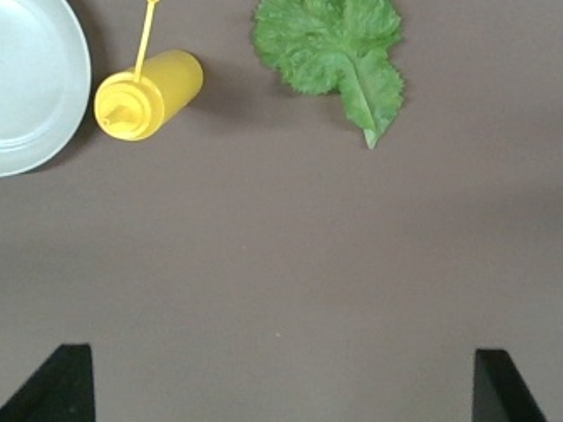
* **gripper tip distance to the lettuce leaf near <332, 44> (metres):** 0.412
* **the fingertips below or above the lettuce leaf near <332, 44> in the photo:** below
